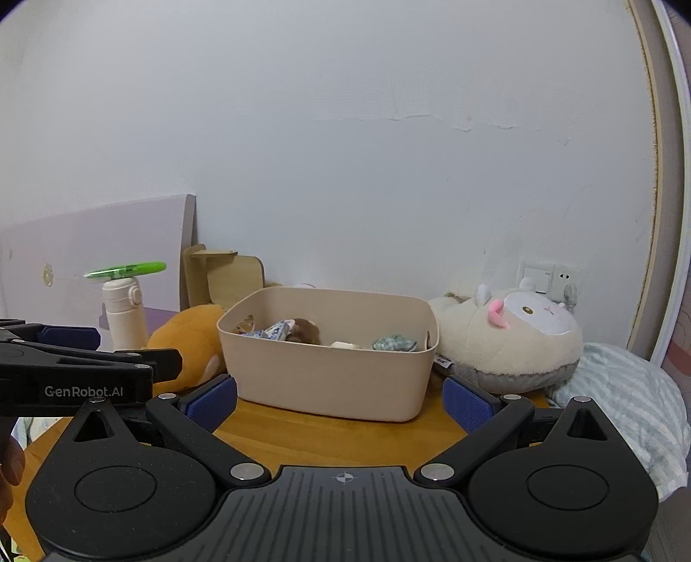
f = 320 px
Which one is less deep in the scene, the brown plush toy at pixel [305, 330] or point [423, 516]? point [423, 516]
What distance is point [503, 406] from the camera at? ~0.093 m
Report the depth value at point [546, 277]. ~0.623 m
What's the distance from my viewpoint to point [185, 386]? ~0.419 m
